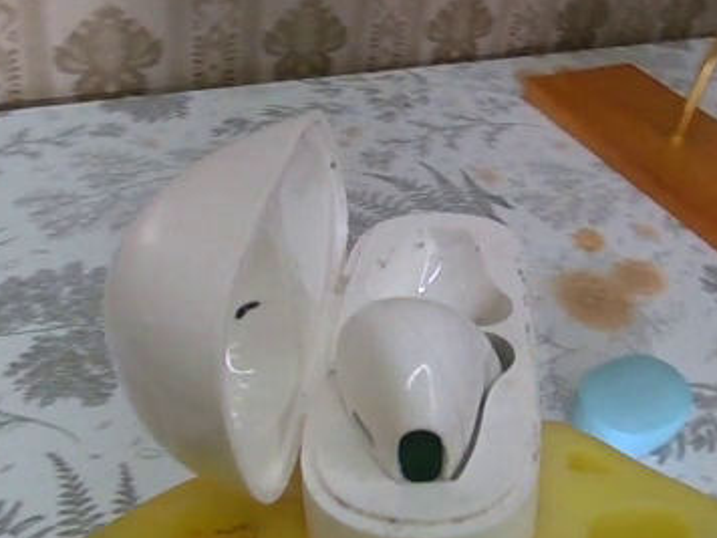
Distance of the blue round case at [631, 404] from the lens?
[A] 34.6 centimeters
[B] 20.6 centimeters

[A] 34.6 centimeters

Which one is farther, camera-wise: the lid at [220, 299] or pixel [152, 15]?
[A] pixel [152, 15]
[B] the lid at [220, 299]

[A] pixel [152, 15]

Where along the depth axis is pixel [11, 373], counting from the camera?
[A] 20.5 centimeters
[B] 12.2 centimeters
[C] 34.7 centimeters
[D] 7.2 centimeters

[C] 34.7 centimeters

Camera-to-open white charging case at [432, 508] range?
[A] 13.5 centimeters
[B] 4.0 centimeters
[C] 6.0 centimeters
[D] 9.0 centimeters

[C] 6.0 centimeters

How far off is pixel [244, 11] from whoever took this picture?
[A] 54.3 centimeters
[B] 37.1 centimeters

[A] 54.3 centimeters

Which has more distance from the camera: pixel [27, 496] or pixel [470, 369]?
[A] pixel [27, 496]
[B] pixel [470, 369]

[A] pixel [27, 496]

